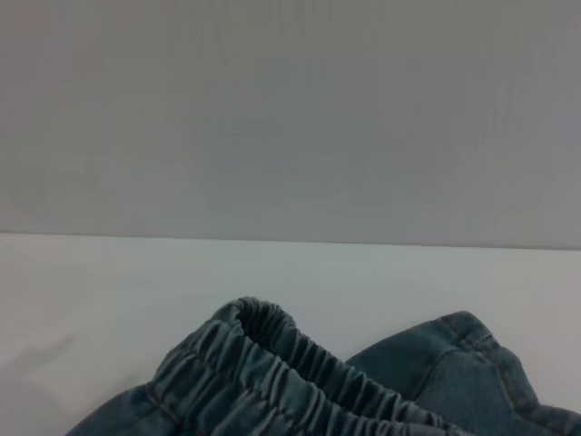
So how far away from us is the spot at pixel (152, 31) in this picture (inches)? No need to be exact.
Estimated at 14 inches.
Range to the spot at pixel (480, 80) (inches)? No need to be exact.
Somewhere near 13 inches.
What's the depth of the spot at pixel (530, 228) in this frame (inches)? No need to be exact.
I'd say 15 inches.
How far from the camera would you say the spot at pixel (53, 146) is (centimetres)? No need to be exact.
I'd estimate 41 centimetres.
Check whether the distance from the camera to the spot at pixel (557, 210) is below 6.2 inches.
nope
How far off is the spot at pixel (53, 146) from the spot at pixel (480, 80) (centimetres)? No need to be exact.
About 30 centimetres.
